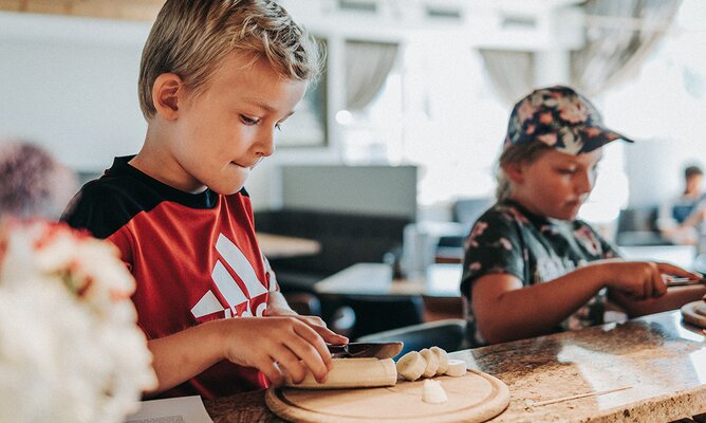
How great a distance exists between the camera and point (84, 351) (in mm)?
479

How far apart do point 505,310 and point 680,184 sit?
8.16 meters

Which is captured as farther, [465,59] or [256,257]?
[465,59]

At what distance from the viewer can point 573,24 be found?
9.00 metres

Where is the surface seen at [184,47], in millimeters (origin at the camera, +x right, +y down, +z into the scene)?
(-257, -251, 1078)

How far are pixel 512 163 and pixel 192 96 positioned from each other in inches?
38.5

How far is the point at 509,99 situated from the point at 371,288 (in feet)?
19.4

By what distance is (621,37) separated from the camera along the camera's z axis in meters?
8.76

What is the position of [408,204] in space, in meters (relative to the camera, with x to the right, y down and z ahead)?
(0.45, -0.06, 5.74)

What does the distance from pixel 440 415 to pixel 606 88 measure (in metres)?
8.88

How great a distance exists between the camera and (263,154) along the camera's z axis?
43.1 inches

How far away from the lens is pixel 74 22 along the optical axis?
570 centimetres

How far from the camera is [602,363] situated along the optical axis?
1129 millimetres

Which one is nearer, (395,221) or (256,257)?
(256,257)

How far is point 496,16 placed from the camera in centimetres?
852

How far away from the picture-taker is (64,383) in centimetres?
47

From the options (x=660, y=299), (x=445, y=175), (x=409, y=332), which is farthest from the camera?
(x=445, y=175)

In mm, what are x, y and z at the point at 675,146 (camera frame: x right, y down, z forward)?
(3922, -790, 8578)

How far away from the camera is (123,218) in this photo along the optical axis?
1057 millimetres

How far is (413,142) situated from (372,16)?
1.62 meters

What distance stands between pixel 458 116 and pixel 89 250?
8.49 meters

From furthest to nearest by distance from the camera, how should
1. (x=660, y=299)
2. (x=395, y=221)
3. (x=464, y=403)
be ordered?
1. (x=395, y=221)
2. (x=660, y=299)
3. (x=464, y=403)
